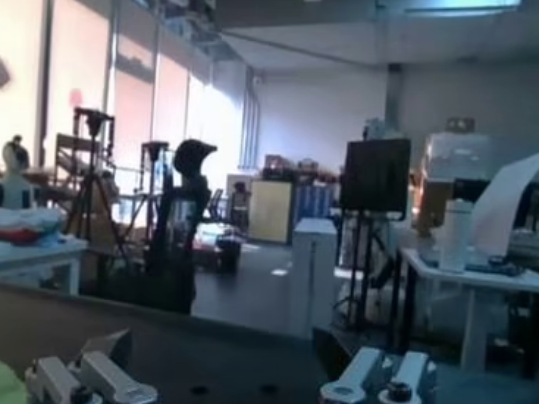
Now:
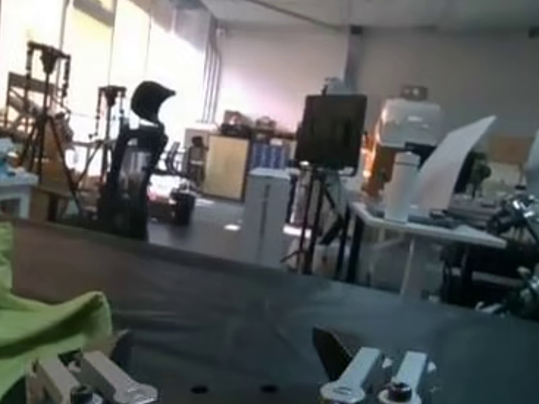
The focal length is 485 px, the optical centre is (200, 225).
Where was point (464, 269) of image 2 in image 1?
[533, 309]
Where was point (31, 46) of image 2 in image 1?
[78, 111]
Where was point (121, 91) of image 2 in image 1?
[163, 147]
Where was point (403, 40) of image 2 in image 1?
[443, 74]
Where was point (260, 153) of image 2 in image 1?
[304, 195]
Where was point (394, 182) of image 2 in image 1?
[446, 229]
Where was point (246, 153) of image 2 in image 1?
[289, 196]
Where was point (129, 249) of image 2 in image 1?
[178, 326]
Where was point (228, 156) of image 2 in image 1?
[271, 200]
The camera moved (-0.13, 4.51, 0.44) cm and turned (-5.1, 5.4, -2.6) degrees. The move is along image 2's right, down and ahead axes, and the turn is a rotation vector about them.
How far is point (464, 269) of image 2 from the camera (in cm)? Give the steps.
In image 1: (533, 309)
Lens distortion: small
Without the rotation = (533, 309) rotated by (5.1, -5.4, 2.6) degrees = (463, 275)
Parallax in y = 275 - 269 = 6 px, too small to triangulate
Depth by eye: about 340.8 cm
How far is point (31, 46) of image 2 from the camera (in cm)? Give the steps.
In image 1: (78, 111)
Lens distortion: small
Without the rotation = (78, 111) rotated by (5.1, -5.4, 2.6) degrees = (31, 53)
Parallax in y = 53 - 46 = 7 px, too small to triangulate
Depth by eye: about 286.7 cm
